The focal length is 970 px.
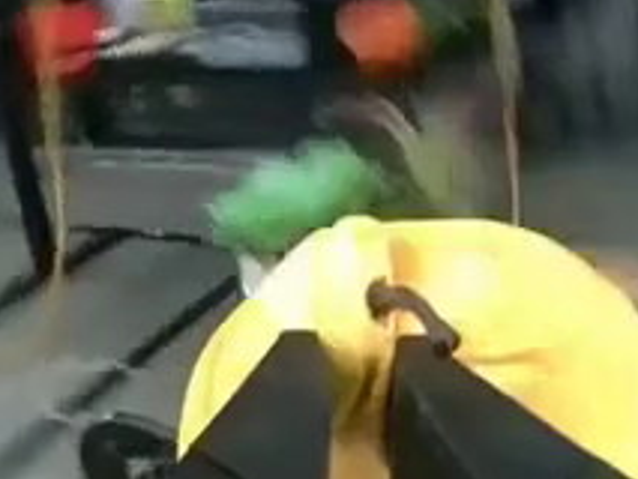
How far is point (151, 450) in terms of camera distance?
0.57m

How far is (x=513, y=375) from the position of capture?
115 millimetres

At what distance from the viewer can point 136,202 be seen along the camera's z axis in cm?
316.1

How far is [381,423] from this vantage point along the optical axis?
10.5 centimetres

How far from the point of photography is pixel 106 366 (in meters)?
2.52

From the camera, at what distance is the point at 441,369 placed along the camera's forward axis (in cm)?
9.7

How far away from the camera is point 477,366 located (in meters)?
0.12
